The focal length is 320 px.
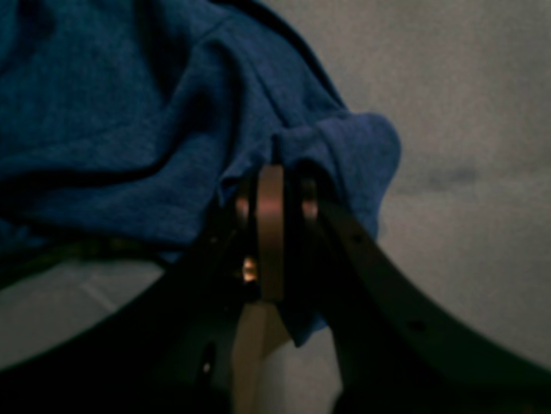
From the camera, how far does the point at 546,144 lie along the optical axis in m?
0.131

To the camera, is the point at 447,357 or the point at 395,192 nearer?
the point at 447,357

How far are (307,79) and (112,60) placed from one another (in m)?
0.083

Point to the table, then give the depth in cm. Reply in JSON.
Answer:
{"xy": [520, 115], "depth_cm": 13.3}

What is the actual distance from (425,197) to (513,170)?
0.039 meters

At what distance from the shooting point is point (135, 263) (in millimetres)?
141

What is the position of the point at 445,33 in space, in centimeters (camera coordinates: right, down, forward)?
(7.6, -7.8, 13.8)

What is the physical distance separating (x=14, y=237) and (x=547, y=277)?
9.03 inches

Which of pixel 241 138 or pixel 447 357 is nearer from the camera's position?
pixel 447 357

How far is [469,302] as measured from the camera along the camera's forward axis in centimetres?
13.3

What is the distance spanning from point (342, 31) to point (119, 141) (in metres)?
0.110

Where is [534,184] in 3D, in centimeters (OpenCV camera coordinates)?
(11.2, -1.0, 13.2)

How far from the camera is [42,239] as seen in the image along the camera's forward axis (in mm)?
138

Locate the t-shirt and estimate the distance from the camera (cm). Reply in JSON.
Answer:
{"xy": [89, 115], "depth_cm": 13.7}

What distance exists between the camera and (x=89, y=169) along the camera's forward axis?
0.132 metres

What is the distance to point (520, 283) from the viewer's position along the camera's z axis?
0.131m

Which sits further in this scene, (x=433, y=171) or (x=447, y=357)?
(x=433, y=171)

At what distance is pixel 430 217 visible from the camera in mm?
137

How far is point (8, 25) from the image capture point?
0.140 metres
